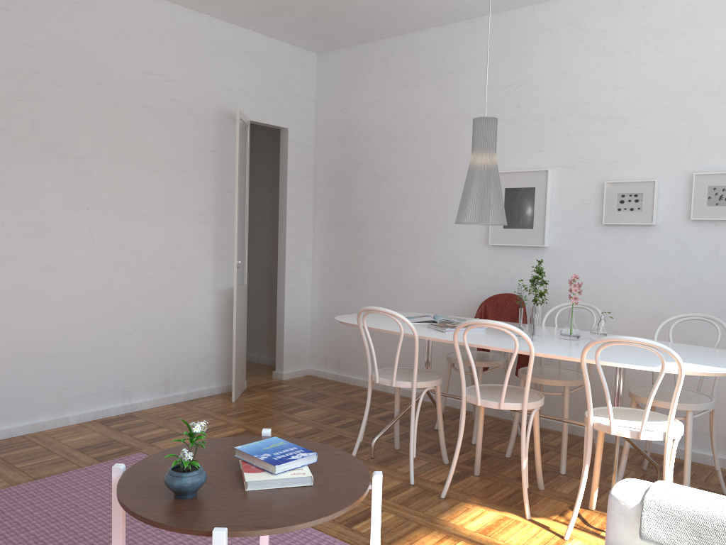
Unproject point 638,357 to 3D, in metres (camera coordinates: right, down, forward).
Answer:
(1.25, 0.34, 2.86)

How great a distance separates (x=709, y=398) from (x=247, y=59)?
4034 mm

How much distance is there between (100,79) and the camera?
4.13m

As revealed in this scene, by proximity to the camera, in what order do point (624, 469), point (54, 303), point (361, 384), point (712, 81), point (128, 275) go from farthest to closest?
point (361, 384) > point (128, 275) > point (54, 303) > point (712, 81) > point (624, 469)

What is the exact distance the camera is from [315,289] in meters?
5.75

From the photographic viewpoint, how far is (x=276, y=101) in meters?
5.30

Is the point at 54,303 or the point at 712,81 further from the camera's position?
the point at 54,303

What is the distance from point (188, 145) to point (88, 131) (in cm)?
77

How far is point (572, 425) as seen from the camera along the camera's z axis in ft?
13.9

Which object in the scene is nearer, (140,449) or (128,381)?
(140,449)

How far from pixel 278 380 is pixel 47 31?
3.18m

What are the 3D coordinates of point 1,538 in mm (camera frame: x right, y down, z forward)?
(-1476, 1040, 2568)

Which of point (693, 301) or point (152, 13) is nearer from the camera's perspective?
point (693, 301)

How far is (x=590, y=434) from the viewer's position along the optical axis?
2720mm

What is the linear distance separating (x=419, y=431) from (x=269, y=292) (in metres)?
2.51

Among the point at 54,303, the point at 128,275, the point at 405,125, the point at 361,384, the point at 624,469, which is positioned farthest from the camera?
the point at 361,384

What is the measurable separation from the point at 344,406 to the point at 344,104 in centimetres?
258

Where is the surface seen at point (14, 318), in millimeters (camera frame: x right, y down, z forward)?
(-2117, 211, 3818)

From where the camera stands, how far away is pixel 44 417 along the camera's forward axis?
4.00 metres

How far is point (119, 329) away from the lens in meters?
4.35

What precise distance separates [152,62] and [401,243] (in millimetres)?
2277

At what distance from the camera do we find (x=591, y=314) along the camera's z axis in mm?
4140

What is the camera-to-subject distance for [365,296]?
17.6 ft
